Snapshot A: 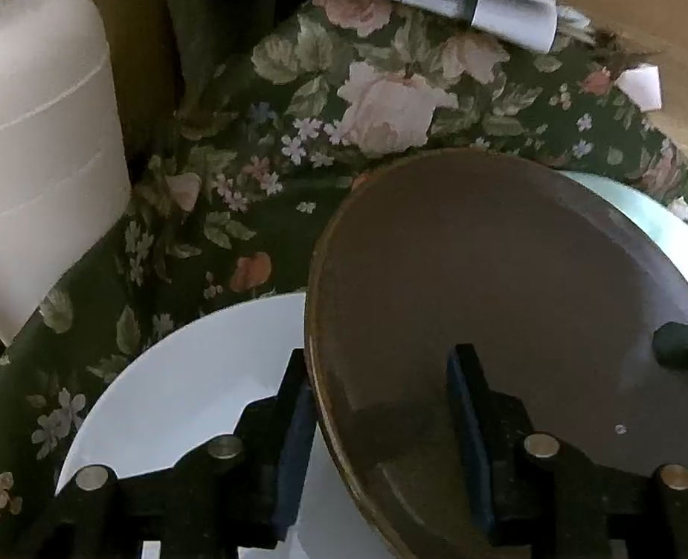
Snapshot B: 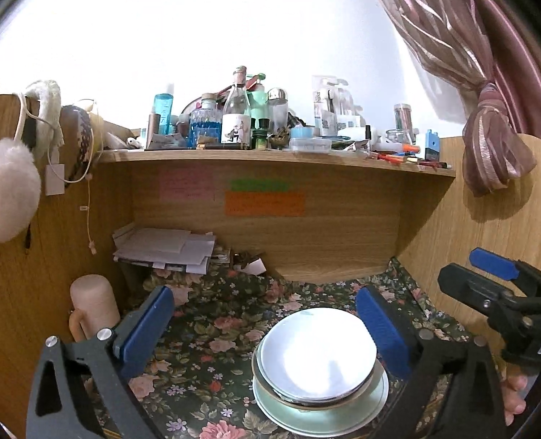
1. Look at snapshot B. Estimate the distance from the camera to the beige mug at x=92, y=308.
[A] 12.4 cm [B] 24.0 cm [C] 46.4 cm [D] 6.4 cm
[B] 24.0 cm
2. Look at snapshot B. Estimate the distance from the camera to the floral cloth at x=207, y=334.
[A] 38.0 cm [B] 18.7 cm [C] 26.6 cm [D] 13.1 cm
[A] 38.0 cm
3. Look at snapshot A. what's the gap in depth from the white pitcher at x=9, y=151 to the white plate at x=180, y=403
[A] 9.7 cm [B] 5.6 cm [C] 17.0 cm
[B] 5.6 cm
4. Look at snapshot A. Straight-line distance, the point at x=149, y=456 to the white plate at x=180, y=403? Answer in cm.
2.3 cm
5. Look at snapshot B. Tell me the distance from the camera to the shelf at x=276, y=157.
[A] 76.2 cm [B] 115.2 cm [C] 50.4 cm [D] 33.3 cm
[D] 33.3 cm
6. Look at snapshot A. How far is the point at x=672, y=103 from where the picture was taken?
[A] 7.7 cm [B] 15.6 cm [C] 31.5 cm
[C] 31.5 cm
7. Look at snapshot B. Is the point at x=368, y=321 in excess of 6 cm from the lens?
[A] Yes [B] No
[A] Yes
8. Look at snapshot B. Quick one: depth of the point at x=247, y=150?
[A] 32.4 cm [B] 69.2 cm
[A] 32.4 cm
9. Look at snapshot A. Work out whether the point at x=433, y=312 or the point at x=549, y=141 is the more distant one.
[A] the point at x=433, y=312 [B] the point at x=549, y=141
[B] the point at x=549, y=141
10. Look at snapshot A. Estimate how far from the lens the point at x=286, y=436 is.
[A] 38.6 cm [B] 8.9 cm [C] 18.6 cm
[B] 8.9 cm
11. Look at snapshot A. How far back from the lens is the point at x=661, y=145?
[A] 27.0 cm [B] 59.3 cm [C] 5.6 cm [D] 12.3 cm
[A] 27.0 cm
